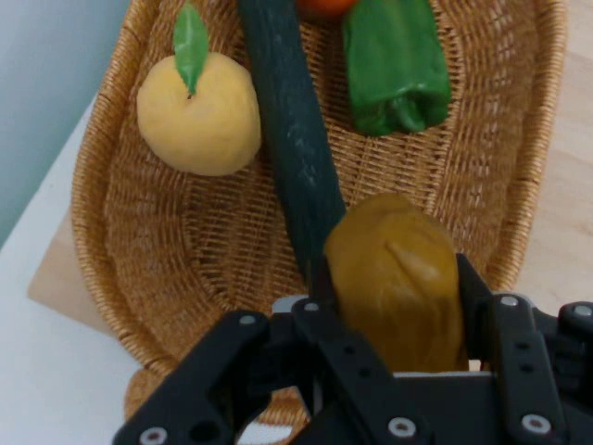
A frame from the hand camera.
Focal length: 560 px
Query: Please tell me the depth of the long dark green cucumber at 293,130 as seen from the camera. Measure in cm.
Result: 33.8 cm
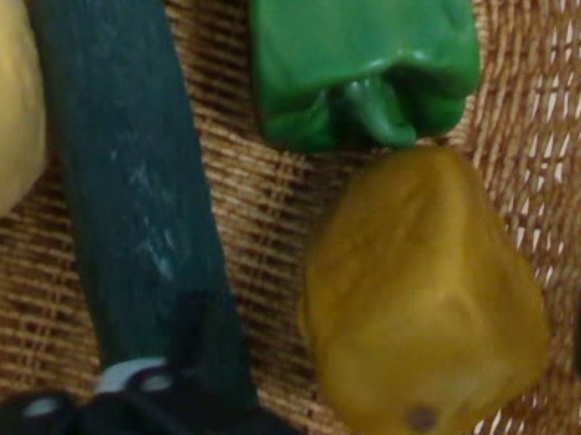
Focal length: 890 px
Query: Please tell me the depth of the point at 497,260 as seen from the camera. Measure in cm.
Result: 23.2 cm
